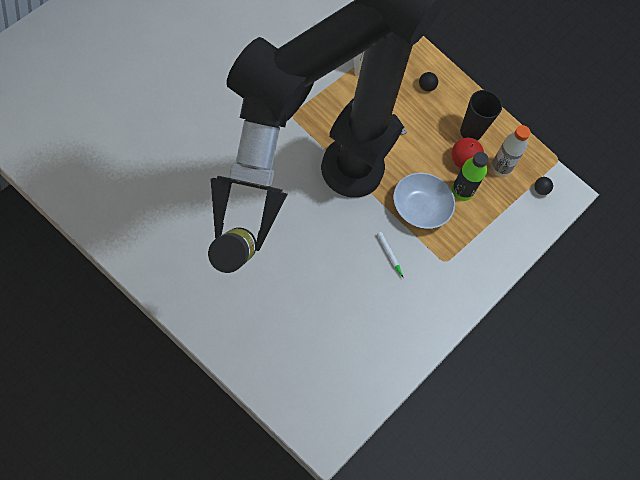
Set the gripper width for the bowl at (424,200): how wide is it?

Approximately 0.13 m.

